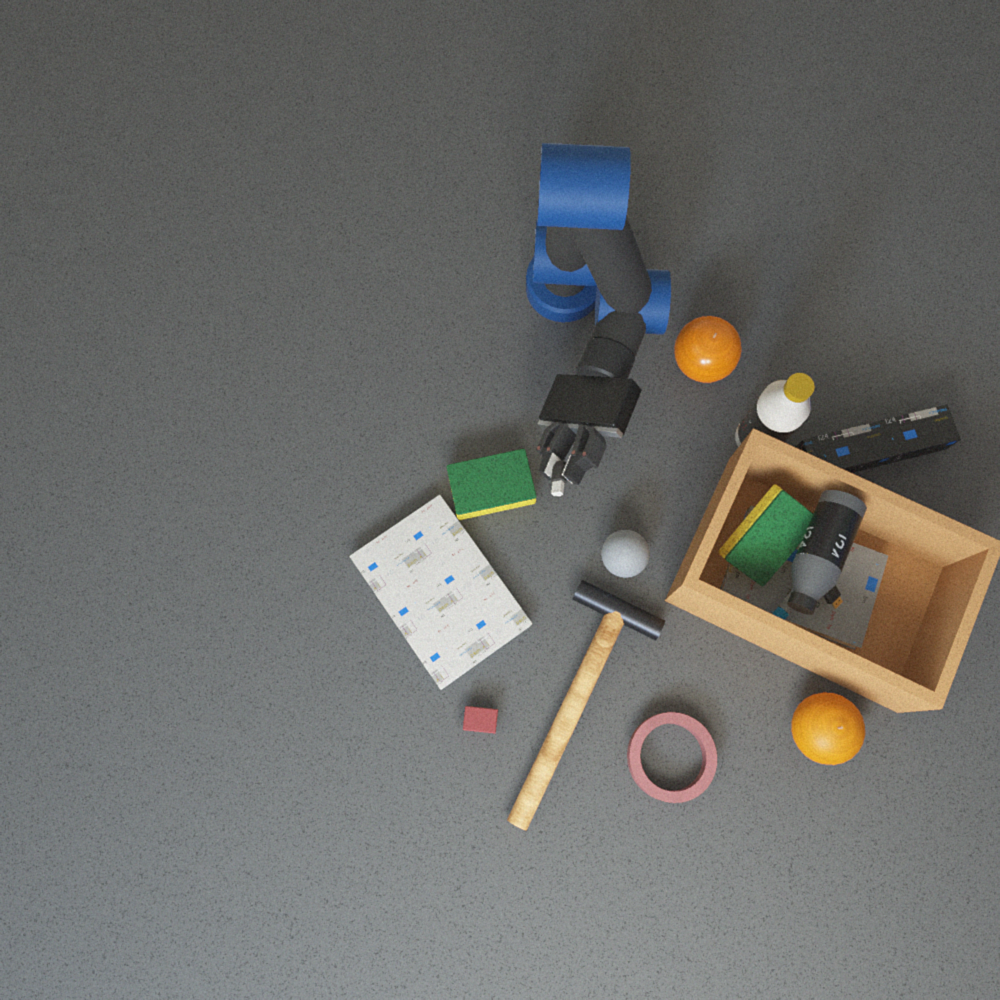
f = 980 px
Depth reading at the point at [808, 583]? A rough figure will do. ~107 cm
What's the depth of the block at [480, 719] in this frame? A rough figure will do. ~113 cm
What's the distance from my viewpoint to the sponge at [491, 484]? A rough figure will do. ~119 cm
